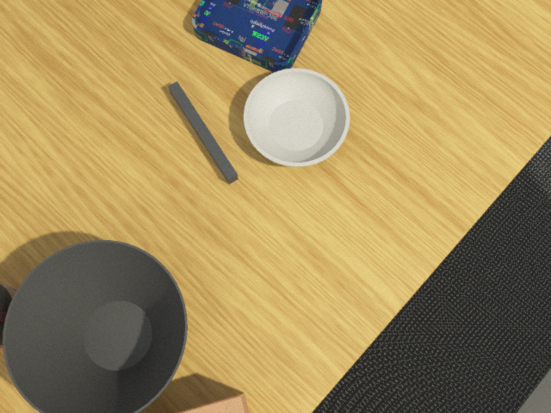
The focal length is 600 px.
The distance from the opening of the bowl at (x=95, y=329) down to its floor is 2.4 inches.
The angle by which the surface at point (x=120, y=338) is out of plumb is 90°.
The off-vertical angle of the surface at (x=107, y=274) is 30°.
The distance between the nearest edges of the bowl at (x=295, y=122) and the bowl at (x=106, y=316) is 4.9 inches.
